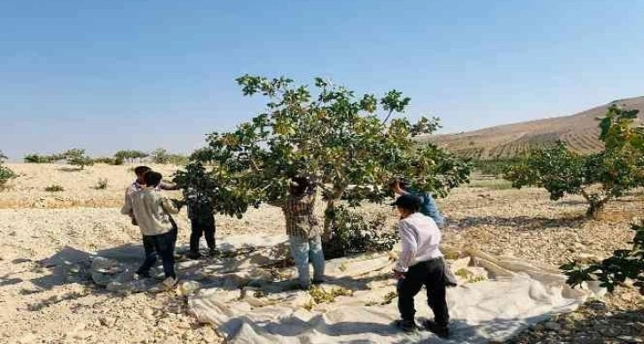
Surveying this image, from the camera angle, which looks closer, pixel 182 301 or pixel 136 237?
pixel 182 301

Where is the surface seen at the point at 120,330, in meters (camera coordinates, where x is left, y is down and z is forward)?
(2.16, 1.69, 5.67)

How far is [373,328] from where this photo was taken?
5.21 m

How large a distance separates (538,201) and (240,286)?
488 inches

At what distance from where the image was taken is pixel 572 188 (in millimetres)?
11750

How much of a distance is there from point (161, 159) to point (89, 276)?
28538mm

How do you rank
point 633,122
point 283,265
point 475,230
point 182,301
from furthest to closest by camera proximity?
point 475,230 → point 283,265 → point 182,301 → point 633,122

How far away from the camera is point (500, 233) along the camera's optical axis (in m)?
10.6

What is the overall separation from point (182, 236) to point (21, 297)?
4861mm

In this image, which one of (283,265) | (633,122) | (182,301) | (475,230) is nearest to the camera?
(633,122)

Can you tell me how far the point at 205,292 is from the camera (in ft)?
21.0

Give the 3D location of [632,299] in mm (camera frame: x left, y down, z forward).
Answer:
(-3608, 1472, 6152)

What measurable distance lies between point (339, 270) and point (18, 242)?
257 inches

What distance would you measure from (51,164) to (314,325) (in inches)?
967

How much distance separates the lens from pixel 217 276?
7.15 metres

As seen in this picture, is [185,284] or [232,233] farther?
[232,233]

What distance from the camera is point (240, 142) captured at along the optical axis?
6852mm

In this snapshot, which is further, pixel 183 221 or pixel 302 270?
pixel 183 221

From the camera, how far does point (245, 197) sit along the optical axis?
635 cm

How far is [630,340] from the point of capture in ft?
16.4

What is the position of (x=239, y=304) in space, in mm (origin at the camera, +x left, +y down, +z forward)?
(928, 1478, 5930)

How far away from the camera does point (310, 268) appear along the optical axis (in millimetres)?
7152

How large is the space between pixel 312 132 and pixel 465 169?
7.07ft
